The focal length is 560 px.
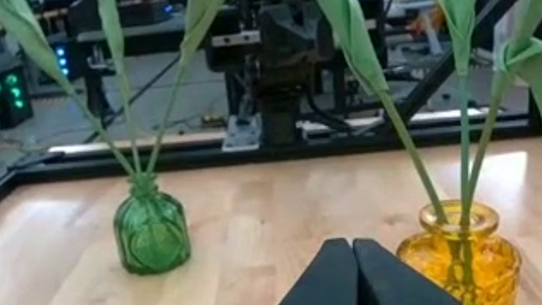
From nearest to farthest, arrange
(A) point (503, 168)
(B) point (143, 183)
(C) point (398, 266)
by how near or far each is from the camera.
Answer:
(C) point (398, 266) < (B) point (143, 183) < (A) point (503, 168)

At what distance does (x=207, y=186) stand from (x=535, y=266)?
39.6 cm

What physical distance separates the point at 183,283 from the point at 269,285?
0.08m

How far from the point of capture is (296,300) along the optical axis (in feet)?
0.26

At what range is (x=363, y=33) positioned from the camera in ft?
0.97

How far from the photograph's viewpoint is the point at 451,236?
0.32 meters

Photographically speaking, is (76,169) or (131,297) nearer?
(131,297)

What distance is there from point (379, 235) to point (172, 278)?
19.6 centimetres

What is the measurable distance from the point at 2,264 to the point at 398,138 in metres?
0.50

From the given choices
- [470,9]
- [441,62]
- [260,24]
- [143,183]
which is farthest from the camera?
[441,62]

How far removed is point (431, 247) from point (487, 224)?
0.04 metres

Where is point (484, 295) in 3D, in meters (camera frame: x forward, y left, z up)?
(0.313, -0.124, -0.083)

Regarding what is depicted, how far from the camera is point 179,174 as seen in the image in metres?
0.75

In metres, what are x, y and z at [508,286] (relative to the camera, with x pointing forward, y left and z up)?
(0.320, -0.141, -0.080)

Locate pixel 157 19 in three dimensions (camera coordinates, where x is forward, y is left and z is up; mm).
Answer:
(1432, 282, 331)

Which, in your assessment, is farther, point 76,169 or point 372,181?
point 76,169

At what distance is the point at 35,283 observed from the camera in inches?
20.06

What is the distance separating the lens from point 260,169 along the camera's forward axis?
2.442 ft

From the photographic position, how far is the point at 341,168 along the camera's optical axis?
0.71 metres

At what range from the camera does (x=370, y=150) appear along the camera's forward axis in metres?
0.77

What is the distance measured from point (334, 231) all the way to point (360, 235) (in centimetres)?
2.7

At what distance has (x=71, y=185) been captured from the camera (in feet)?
2.49

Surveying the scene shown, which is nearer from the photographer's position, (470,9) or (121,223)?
(470,9)
